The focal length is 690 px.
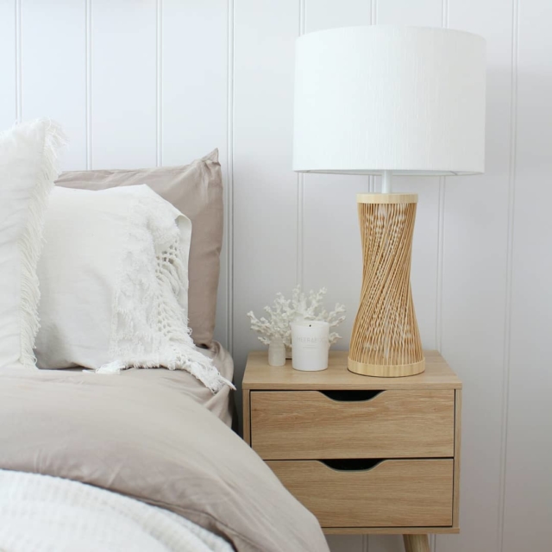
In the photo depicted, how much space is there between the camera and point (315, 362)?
1566mm

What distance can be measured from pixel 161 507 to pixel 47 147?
0.81m

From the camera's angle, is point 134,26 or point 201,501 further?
point 134,26

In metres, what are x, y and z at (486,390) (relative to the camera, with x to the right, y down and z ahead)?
(0.56, 0.31, 1.85)

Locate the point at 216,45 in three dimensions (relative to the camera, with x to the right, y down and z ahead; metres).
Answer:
(-0.15, -0.59, 1.77)

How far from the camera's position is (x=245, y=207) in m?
1.81

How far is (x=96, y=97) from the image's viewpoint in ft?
5.89

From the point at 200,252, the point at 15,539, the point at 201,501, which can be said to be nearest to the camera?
the point at 15,539

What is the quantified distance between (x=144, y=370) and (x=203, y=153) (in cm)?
71

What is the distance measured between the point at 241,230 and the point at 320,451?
2.07 feet

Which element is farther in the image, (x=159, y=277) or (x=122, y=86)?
(x=122, y=86)

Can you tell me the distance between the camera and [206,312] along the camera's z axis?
1.62m

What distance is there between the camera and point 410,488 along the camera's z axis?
4.85ft

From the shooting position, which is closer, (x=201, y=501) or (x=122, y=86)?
(x=201, y=501)

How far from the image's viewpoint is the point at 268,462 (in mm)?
1479

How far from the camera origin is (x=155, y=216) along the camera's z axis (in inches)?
57.2

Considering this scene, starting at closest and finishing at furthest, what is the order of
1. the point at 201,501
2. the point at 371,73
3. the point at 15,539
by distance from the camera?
1. the point at 15,539
2. the point at 201,501
3. the point at 371,73

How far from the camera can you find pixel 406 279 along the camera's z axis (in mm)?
1523

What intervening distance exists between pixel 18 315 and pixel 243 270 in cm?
72

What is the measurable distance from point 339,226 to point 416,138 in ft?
1.55

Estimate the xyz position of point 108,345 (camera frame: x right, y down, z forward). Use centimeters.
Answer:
(-32, 13, 131)

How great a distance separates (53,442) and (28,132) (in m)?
0.73

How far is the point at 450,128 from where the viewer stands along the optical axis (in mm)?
1396
